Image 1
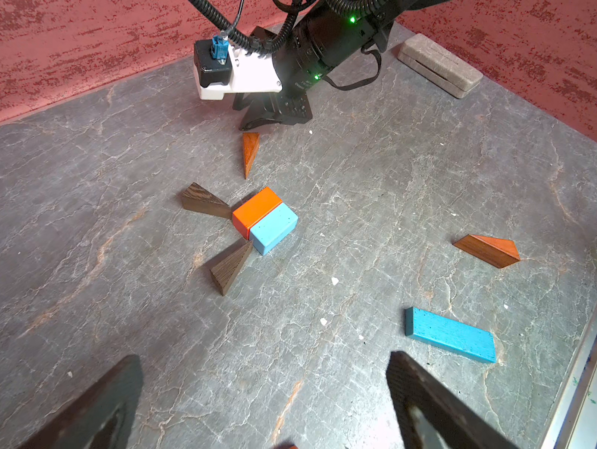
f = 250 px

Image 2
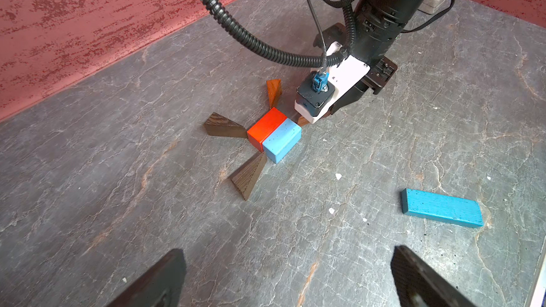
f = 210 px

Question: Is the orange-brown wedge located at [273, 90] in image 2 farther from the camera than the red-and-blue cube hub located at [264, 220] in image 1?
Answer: yes

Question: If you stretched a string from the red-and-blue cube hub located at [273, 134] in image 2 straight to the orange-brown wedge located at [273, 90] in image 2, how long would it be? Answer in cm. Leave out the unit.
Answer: 8.2

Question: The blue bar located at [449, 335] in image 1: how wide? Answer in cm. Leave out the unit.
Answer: 3.3

